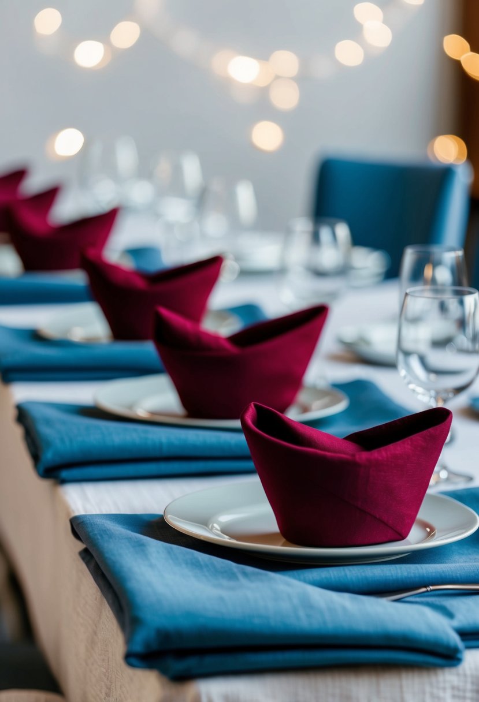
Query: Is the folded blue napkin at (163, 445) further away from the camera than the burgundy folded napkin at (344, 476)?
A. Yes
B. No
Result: A. Yes
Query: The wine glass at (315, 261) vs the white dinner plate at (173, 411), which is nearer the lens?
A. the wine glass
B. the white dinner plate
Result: B. the white dinner plate
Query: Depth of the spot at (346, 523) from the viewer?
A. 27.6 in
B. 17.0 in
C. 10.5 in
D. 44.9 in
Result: D. 44.9 in
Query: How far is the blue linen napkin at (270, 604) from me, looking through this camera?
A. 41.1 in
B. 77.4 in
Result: A. 41.1 in
